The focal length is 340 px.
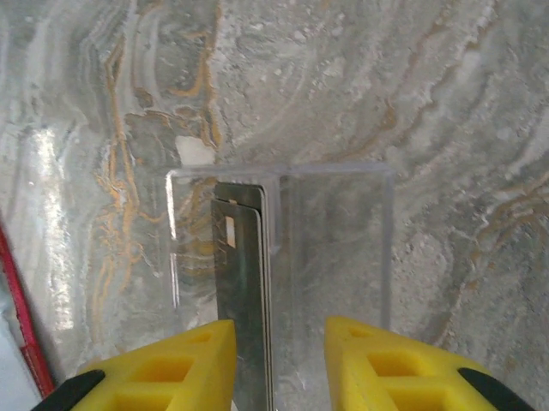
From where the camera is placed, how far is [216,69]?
147 mm

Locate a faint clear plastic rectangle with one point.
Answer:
[334,240]

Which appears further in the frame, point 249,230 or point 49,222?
point 49,222

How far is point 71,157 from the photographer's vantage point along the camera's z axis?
0.485ft

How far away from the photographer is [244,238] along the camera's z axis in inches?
4.51

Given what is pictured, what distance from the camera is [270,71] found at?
0.149 metres

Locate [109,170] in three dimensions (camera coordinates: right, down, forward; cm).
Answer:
(-7.5, -1.6, 14.9)

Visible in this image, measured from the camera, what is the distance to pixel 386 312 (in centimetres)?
16.3

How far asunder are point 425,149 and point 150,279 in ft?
0.467

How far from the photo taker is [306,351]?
163 mm

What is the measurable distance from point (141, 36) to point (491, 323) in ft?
0.706

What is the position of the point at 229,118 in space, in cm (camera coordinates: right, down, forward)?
(-2.1, -3.9, 15.0)

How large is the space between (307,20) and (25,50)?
0.122m

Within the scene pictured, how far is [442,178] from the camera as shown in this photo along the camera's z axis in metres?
0.158

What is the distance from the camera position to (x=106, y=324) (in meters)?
0.157

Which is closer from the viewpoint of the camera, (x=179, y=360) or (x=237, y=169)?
(x=179, y=360)

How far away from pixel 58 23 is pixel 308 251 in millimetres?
148

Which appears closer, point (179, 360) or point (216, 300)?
point (179, 360)

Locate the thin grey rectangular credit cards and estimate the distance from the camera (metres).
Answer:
(244, 282), 0.119 metres
